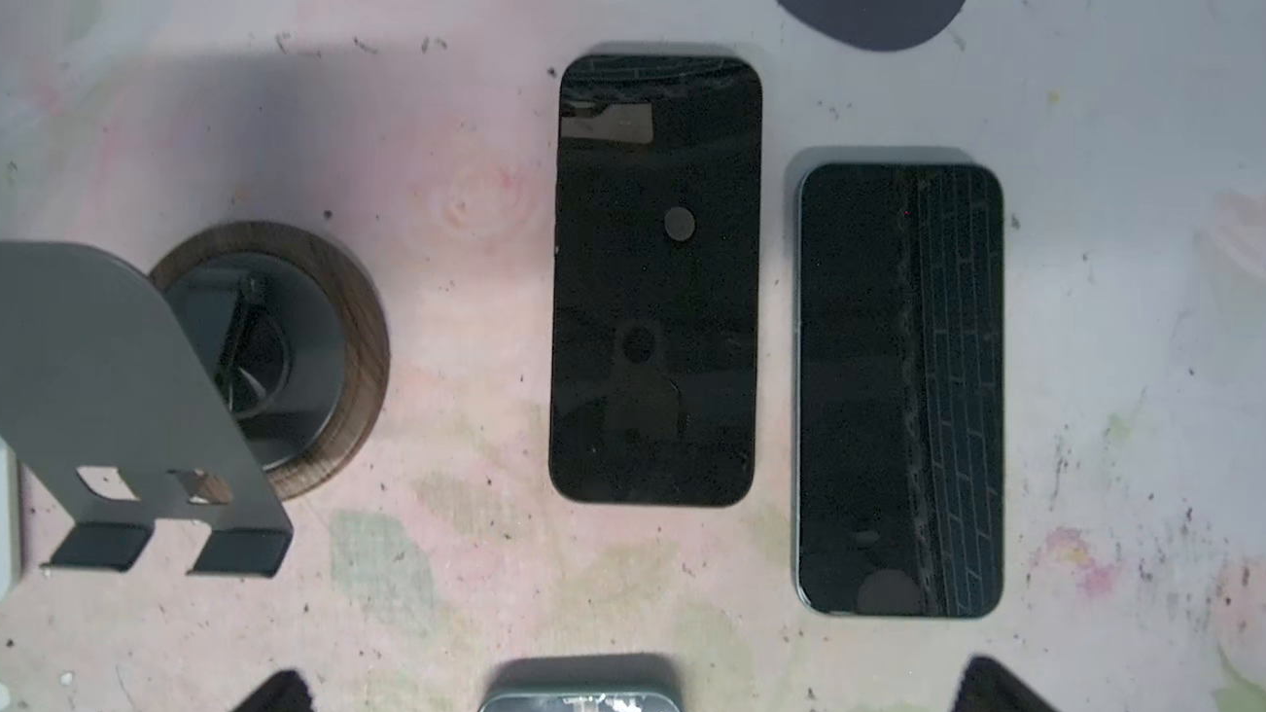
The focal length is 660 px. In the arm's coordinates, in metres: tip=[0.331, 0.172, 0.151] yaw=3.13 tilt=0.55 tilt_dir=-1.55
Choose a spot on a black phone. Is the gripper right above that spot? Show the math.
Black phone: pixel (651, 279)
Where the gripper would land: (628, 510)
Offset right in the image ≈ 0.008 m
Offset up in the image ≈ 0.075 m
Image right, in the arm's axes = (cos(yaw), sin(yaw)) = (cos(3.13), sin(3.13)) = (-1.000, 0.012)
Image up, in the arm's axes = (-sin(yaw), cos(yaw)) = (-0.012, -1.000)
Move = offset right * image right + offset up * image up = 0.008 * (-1.000, 0.012) + 0.075 * (-0.012, -1.000) = (-0.009, -0.075) m
Goal = tip + move = (0.331, 0.172) + (-0.009, -0.075) = (0.322, 0.097) m
Distance to move = sqrt((-0.009)^2 + (-0.075)^2) = 0.076 m
Lined up (within 0.02 m)? 0.076 >= 0.02, so no
